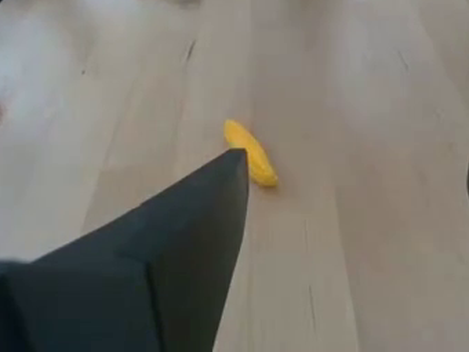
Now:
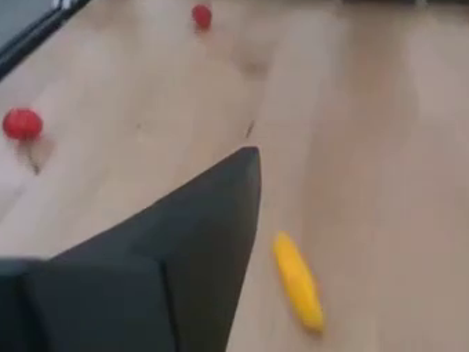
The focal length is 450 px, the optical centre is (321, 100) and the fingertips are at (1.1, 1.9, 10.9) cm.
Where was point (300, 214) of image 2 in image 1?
[246, 106]
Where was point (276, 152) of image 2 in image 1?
[217, 66]
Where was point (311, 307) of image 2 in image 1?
[261, 168]
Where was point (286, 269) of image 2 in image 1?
[235, 145]
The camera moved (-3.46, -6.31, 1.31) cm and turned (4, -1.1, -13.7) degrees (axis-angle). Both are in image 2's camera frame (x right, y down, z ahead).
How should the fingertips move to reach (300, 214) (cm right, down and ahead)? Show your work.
Match in image 1: (246, 106)
Lens distortion: small
Without the rotation = (246, 106) rotated by (-4, 1.1, 13.7) degrees = (252, 120)
Shift in y = 120 - 214 = -94 px
Pixels from centre = 120 - 100 = 20 px
Depth = (focal length * move down - pixels from centre * move ahead) / shift = (450 * (-6.31) - 20 * 1.31) / (-94) = (-2839.5 - 26.2) / (-94) = -2865.7 / (-94) = 30.5 cm
Right of the camera = (x - centre x) * depth / focal length = (300 - 321) * 30.5 / 450 = -1.4 cm
Down from the camera = (y - centre y) * depth / focal length = (214 - 100) * 30.5 / 450 = 7.7 cm
From the fingertips = (right, down, depth) - fingertips = (-1.4, 7.7, 30.5) - (1.1, 1.9, 10.9) = (-2.5, 5.8, 19.6) cm
Would the fingertips close on that exact spot? no
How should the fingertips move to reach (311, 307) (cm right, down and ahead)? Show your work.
Match in image 1: (261, 168)
Lens distortion: small
Without the rotation = (261, 168) rotated by (-4, 1.1, 13.7) degrees = (251, 185)
Shift in y = 185 - 307 = -122 px
Pixels from centre = 185 - 100 = 85 px
Depth = (focal length * move down - pixels from centre * move ahead) / shift = (450 * (-6.31) - 85 * 1.31) / (-122) = (-2839.5 - 111.35) / (-122) = -2950.85 / (-122) = 24.2 cm
Right of the camera = (x - centre x) * depth / focal length = (311 - 321) * 24.2 / 450 = -0.5 cm
Down from the camera = (y - centre y) * depth / focal length = (307 - 100) * 24.2 / 450 = 11.1 cm
From the fingertips = (right, down, depth) - fingertips = (-0.5, 11.1, 24.2) - (1.1, 1.9, 10.9) = (-1.6, 9.2, 13.3) cm
Would the fingertips close on that exact spot? no
